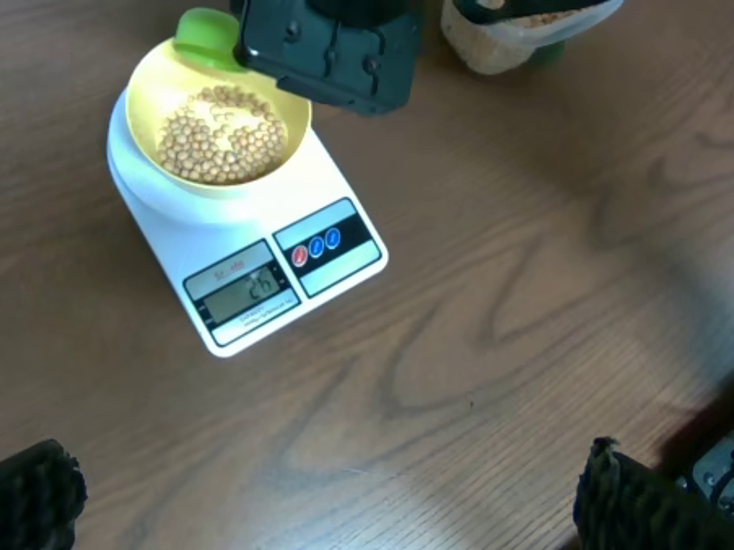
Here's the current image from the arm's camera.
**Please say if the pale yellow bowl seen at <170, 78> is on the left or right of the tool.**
left

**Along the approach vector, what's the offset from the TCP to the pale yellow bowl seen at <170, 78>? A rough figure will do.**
32 cm

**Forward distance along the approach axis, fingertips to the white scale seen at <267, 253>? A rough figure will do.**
29 cm

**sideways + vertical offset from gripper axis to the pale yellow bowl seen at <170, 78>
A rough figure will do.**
11 cm left, then 4 cm up

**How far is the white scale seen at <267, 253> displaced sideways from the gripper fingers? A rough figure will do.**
5 cm left

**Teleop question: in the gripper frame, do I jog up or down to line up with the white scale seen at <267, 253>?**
down

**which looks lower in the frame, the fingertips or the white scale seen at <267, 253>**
the fingertips

